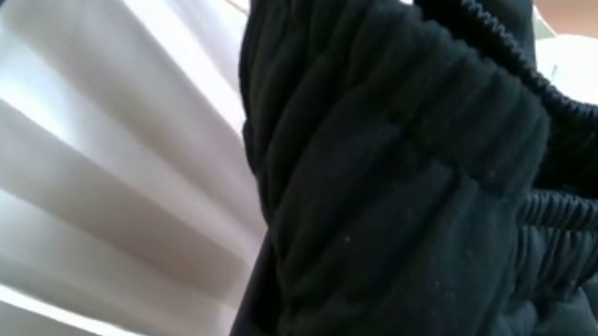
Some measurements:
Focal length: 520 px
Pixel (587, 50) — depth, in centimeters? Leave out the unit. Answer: 111.4
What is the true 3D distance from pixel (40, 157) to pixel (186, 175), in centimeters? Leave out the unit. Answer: 28.8
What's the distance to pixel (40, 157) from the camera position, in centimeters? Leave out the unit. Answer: 70.5
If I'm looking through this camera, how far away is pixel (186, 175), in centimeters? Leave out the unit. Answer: 95.4
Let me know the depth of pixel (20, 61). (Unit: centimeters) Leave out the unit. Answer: 65.2
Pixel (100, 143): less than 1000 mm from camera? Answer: yes
